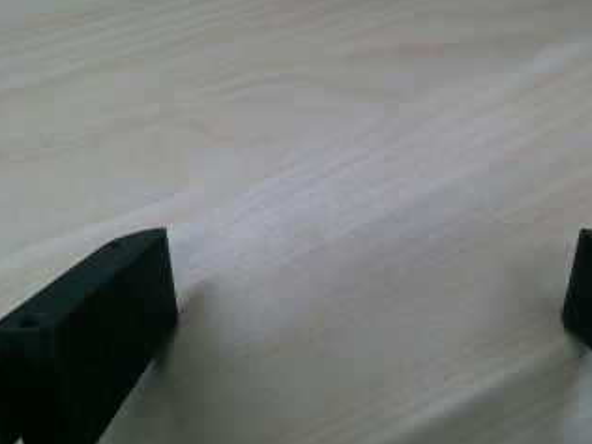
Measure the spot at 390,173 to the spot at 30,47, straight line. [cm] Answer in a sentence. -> Going straight from the spot at 390,173 to the spot at 30,47 covers 18 centimetres.
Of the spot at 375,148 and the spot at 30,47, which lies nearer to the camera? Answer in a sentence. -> Of the spot at 375,148 and the spot at 30,47, the lower depth value goes to the spot at 375,148.
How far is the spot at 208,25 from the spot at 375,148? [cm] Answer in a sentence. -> Between the spot at 208,25 and the spot at 375,148, the distance is 11 centimetres.
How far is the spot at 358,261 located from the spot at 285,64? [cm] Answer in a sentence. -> From the spot at 358,261 to the spot at 285,64 it is 10 centimetres.
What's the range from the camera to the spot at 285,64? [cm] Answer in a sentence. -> By my estimate, the spot at 285,64 is 19 centimetres from the camera.
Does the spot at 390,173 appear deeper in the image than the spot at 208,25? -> no
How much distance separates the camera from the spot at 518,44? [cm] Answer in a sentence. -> The spot at 518,44 has a depth from the camera of 19 centimetres.
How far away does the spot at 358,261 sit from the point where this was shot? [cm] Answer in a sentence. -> From the viewpoint of this photo, the spot at 358,261 is 15 centimetres away.
